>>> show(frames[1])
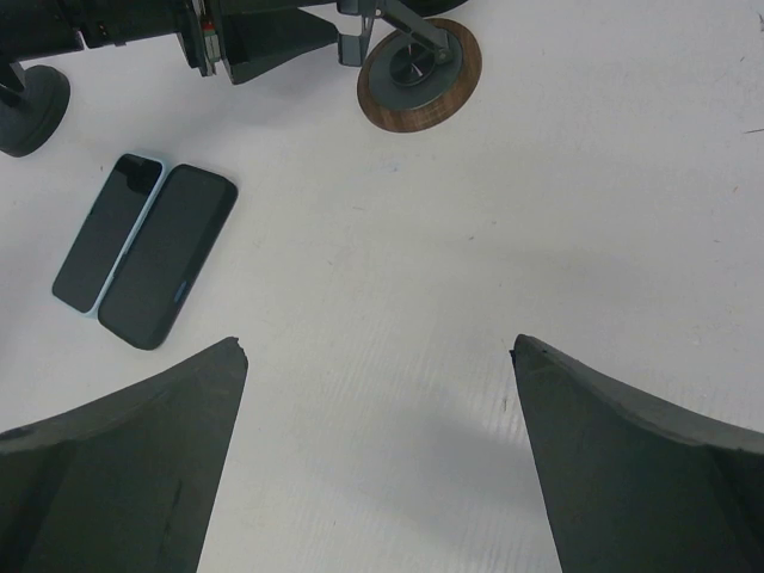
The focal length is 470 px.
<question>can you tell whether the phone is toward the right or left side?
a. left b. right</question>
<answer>a</answer>
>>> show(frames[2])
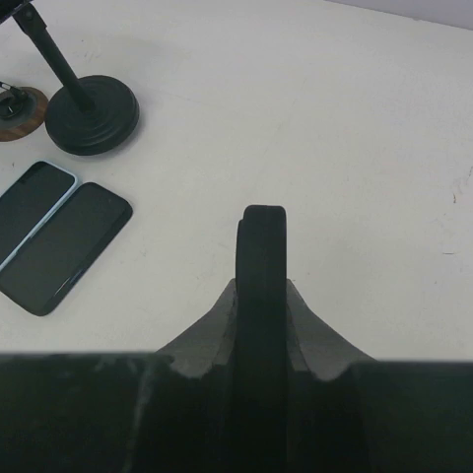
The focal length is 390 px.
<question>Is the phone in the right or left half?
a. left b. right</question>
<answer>a</answer>
